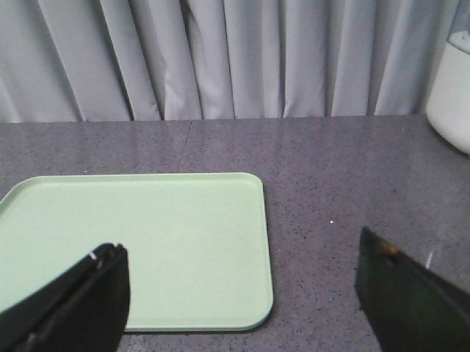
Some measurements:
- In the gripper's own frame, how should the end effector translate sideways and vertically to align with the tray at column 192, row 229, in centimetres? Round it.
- left by 6cm, down by 17cm
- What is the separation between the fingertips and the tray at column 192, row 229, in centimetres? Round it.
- 36cm
